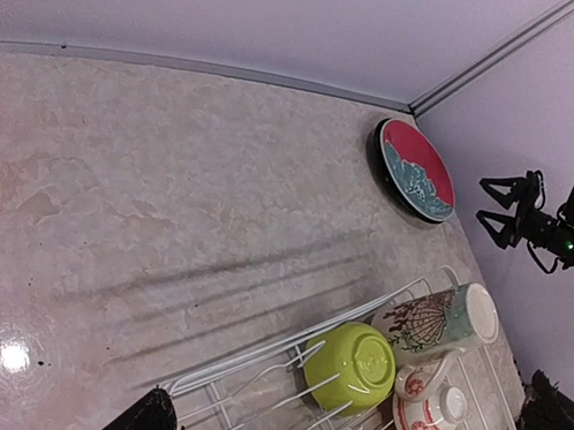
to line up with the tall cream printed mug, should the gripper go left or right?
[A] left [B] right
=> B
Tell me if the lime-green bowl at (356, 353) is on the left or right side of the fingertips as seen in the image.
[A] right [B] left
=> A
